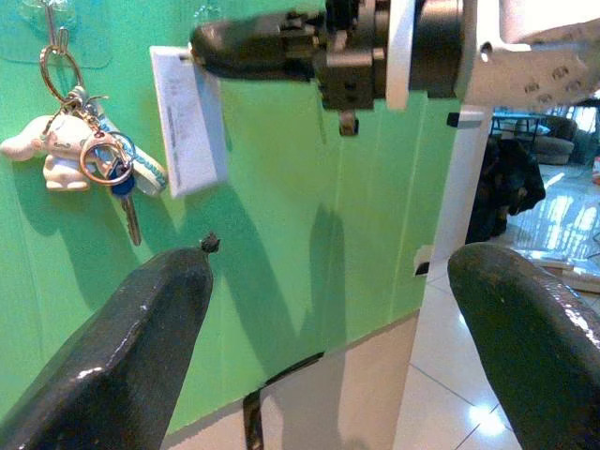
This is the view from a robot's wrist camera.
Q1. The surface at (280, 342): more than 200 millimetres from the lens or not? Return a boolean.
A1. True

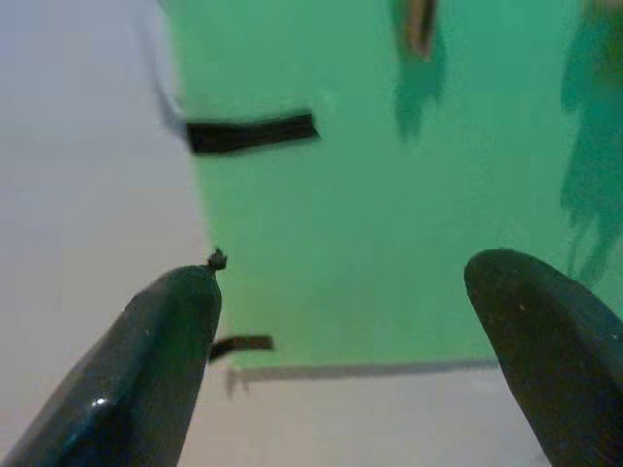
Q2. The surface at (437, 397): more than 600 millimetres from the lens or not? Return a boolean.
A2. False

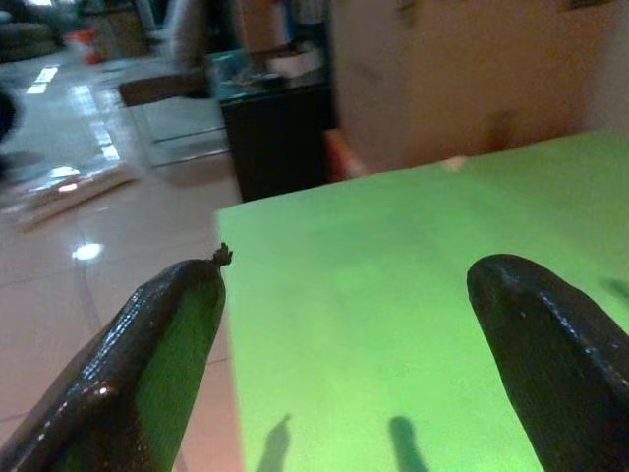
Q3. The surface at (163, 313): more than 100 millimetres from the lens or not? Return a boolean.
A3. False

